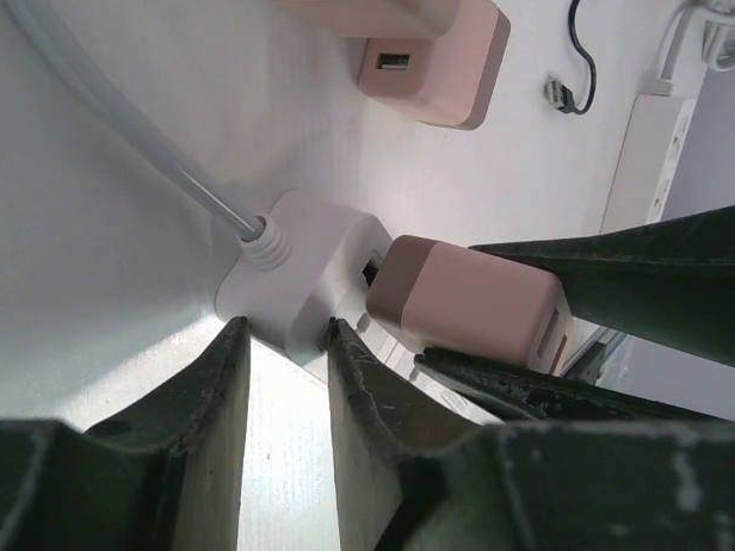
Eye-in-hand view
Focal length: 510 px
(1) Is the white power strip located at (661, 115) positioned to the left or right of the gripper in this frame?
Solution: Right.
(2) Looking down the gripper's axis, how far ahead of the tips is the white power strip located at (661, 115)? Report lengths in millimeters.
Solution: Around 253 millimeters.
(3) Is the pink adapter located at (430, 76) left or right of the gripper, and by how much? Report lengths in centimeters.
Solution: Right by 4.3 centimeters.
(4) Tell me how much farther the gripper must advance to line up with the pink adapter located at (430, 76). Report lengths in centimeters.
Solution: Around 6.2 centimeters.
